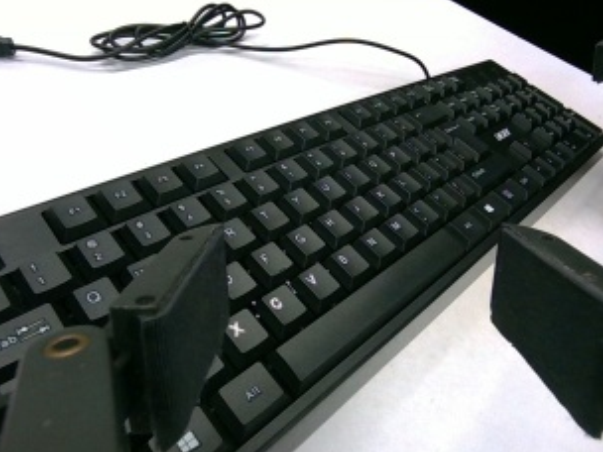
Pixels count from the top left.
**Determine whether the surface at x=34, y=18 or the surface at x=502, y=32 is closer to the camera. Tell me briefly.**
That's the surface at x=34, y=18.

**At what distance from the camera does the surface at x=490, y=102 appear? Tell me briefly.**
I'd say 0.328 metres.

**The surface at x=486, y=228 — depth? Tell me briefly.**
That's 0.224 metres.

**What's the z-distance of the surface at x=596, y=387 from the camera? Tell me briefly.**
Around 0.068 metres.

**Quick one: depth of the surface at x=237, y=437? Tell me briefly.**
Around 0.136 metres.

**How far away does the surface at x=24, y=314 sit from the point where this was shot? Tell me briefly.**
Approximately 0.144 metres.

